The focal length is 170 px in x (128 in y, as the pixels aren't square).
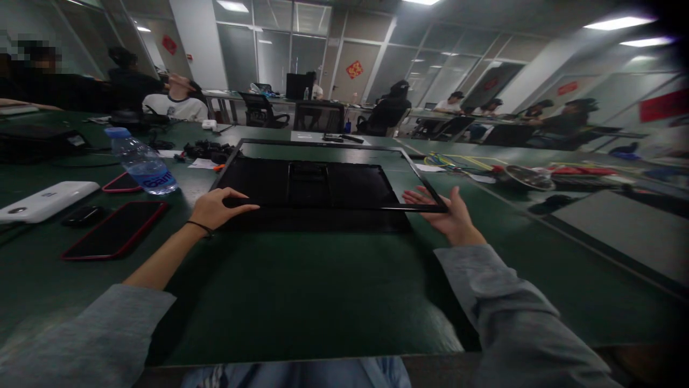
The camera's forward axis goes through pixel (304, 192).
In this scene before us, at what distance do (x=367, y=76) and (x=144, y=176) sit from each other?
6.889 meters

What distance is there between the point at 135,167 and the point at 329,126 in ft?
15.926

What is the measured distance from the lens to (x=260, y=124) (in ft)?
8.189

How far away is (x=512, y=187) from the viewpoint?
2.185ft

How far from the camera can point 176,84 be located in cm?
139.5

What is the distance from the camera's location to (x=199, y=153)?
2.128 ft

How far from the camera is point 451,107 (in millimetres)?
4111

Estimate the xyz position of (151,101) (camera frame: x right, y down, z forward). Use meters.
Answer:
(-1.348, -1.064, 1.466)

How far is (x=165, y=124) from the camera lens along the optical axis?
0.994m

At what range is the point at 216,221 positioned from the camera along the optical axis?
287 mm

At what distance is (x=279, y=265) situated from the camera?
28.9cm

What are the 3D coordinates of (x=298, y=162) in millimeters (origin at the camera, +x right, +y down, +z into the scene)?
(-19, -128, 525)

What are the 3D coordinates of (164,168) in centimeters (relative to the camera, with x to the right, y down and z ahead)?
(-34.9, -8.1, 41.6)

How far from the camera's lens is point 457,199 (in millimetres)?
338
